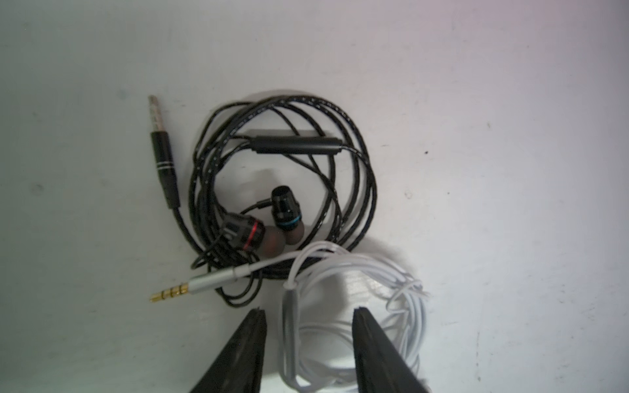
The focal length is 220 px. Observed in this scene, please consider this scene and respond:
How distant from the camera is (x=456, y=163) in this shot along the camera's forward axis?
0.112m

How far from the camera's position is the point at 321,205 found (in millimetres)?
101

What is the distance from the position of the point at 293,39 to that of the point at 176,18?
47 mm

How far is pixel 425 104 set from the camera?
107 mm

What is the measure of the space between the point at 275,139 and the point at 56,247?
9.5 centimetres

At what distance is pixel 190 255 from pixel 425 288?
0.114 metres

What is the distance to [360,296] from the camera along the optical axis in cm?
10.7

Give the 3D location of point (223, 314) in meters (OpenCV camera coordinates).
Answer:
(-0.039, 0.050, 0.098)

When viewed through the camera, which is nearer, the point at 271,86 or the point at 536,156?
the point at 271,86

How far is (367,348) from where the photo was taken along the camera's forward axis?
77 mm

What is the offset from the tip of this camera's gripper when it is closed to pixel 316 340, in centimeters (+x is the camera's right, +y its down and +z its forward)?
(0.3, 1.5, 1.0)

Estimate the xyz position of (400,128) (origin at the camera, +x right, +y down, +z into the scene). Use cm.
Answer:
(4.3, -3.0, 10.6)

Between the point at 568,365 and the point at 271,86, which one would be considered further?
the point at 568,365

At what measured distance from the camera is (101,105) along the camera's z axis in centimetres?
8.6

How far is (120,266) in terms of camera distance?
0.090 metres

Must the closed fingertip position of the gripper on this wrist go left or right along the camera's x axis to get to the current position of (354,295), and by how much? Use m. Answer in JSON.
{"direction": "right", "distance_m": 0.021}

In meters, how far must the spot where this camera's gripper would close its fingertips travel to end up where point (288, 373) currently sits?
0.025

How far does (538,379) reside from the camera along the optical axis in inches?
5.07

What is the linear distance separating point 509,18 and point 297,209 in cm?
14.2

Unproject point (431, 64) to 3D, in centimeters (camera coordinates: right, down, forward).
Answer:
(5.9, -5.9, 10.7)

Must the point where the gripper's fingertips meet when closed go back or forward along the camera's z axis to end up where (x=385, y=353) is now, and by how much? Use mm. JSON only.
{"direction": "back", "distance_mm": 27}

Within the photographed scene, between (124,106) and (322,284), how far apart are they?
0.355 feet

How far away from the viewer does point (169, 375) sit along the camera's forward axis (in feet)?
0.313

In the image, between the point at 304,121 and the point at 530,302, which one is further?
the point at 530,302

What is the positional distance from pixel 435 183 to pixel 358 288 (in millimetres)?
62
